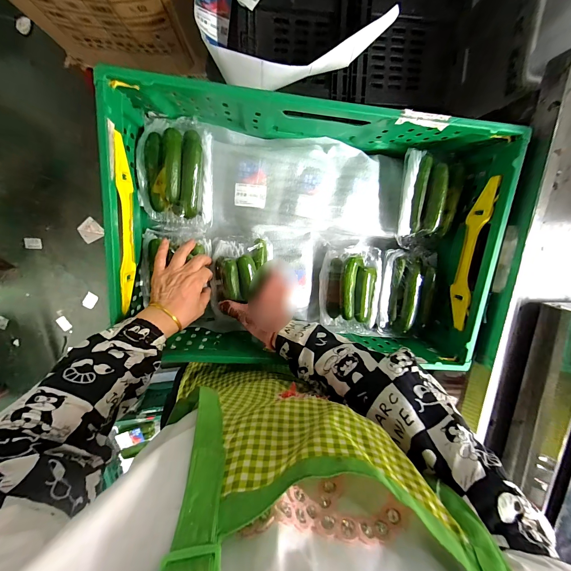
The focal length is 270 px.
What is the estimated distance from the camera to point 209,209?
1.619 ft

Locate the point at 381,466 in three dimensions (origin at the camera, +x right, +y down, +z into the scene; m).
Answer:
(0.069, 0.129, 0.194)

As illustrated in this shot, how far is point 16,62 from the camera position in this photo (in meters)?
1.054

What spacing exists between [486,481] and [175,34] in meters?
0.902

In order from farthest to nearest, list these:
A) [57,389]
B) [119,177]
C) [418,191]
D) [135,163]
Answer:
[418,191] > [135,163] > [119,177] > [57,389]

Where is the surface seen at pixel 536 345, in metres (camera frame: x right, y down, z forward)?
(0.434, 0.104, 0.473)

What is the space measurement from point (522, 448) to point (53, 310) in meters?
1.696

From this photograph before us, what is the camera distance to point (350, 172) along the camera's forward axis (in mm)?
534

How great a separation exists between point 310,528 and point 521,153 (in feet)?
1.775

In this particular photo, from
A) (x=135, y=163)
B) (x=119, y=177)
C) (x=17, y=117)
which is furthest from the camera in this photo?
(x=17, y=117)

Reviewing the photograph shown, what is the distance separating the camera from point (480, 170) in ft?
1.628

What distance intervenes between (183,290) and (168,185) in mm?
171

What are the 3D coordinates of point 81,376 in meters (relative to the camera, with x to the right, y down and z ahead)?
(-0.232, 0.103, 0.310)

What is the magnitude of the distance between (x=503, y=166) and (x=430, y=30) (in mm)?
323

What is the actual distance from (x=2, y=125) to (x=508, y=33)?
1.660 m

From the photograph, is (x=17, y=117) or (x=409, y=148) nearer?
(x=409, y=148)

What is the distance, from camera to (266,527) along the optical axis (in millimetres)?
163

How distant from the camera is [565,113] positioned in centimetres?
39.6

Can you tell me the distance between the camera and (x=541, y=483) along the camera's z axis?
493 millimetres

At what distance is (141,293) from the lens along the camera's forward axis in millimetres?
508

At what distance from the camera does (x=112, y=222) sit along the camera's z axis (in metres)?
0.376

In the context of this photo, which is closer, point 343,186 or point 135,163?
point 135,163

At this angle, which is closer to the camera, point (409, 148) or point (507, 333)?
point (507, 333)
